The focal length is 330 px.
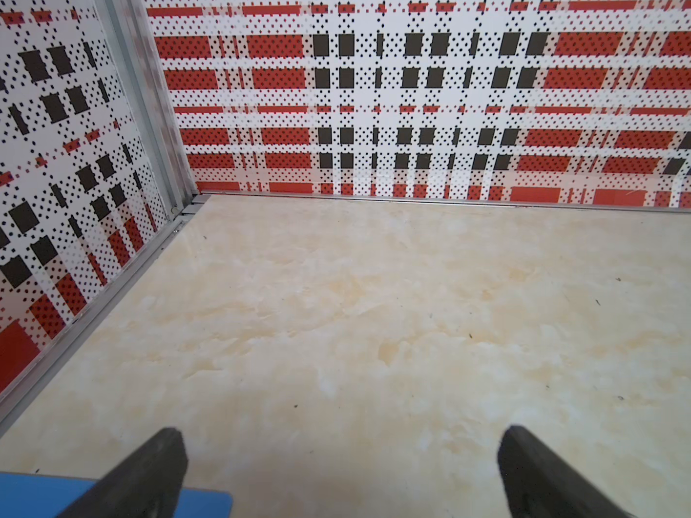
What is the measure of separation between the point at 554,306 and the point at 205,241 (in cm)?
36.0

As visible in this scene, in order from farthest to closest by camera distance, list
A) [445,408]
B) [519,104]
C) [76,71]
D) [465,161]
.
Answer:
[465,161], [519,104], [76,71], [445,408]

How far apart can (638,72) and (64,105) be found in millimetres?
633

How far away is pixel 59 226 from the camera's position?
0.327 meters

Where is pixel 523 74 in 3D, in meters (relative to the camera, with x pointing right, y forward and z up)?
(0.215, 0.402, 0.209)

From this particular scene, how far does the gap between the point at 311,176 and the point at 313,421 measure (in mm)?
354

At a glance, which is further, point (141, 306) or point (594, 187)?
point (594, 187)

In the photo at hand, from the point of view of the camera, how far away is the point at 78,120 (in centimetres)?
34.2

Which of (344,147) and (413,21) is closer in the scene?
(413,21)

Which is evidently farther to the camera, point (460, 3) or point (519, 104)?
point (519, 104)

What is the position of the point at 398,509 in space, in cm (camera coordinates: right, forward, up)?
(2.9, 17.8, -12.6)

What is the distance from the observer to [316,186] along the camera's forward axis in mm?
503

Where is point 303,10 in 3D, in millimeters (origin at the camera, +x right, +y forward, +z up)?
(-49, 377, 266)

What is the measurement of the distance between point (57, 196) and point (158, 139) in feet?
0.502

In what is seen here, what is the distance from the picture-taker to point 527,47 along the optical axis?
38.6 cm

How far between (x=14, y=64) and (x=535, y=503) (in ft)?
1.442

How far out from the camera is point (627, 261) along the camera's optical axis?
1.133 feet

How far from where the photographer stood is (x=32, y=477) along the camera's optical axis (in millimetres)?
187

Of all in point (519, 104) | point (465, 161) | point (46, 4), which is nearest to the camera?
point (46, 4)

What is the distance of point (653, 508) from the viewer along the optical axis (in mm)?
180

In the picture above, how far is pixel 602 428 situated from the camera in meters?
0.213

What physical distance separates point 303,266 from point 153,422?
0.178 meters

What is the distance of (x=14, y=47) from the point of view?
0.911 feet
